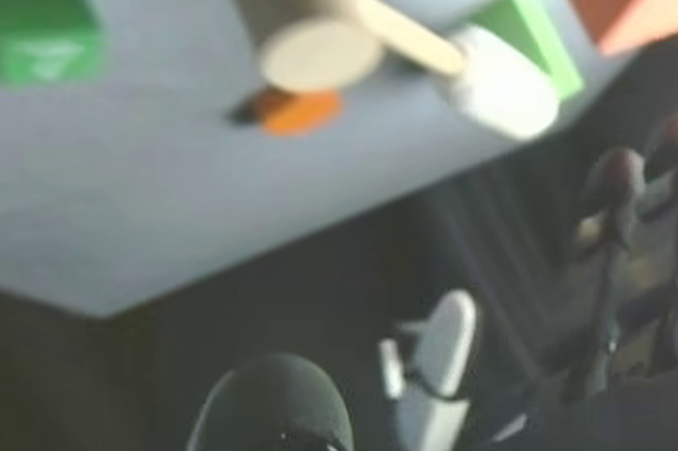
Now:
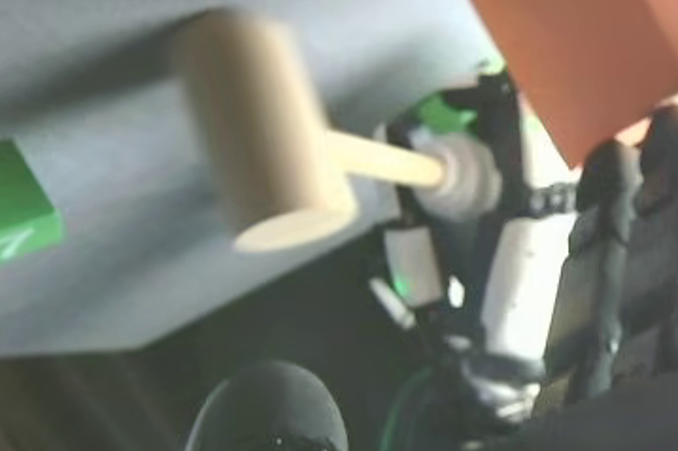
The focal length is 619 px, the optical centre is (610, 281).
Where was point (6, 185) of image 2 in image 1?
out of view
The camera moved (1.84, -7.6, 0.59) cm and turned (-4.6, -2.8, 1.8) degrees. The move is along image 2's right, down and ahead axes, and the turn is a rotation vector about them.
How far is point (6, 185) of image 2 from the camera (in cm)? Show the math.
Same point in image 1: out of view, so can't triangulate
Depth by eye ≈ 20.0 cm
